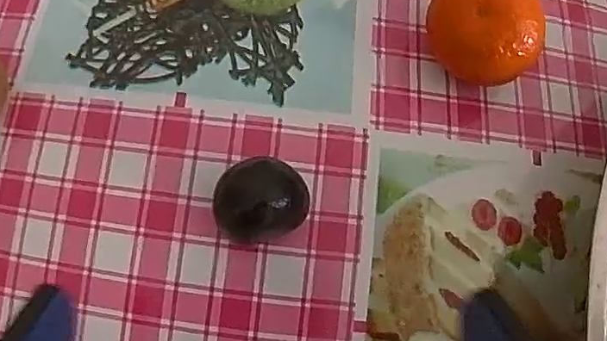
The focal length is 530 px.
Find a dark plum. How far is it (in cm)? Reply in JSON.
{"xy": [260, 199], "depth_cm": 14.0}
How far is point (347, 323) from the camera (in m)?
0.149
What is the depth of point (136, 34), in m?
0.178
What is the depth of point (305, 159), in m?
0.164
